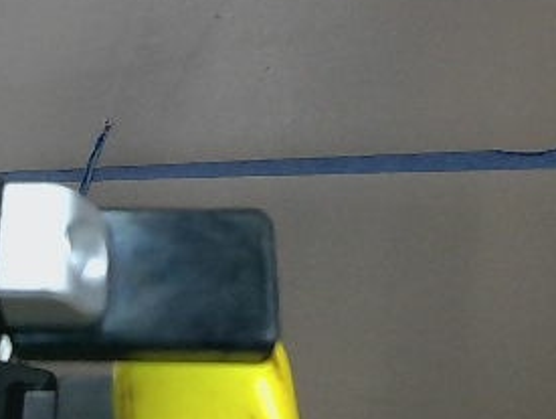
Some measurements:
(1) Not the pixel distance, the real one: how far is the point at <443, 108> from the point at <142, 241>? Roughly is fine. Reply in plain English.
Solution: roughly 35 cm
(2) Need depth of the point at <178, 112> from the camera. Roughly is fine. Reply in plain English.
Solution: Approximately 58 cm.
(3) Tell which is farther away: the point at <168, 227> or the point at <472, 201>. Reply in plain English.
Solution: The point at <472, 201>, it's more distant.
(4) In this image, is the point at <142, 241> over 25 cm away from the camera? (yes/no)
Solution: no
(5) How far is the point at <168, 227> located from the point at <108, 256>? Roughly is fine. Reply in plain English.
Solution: Straight line: 1 cm.
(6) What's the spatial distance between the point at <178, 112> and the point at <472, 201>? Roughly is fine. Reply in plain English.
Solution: Around 22 cm, point to point.
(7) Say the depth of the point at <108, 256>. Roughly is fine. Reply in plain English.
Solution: The point at <108, 256> sits about 12 cm away.
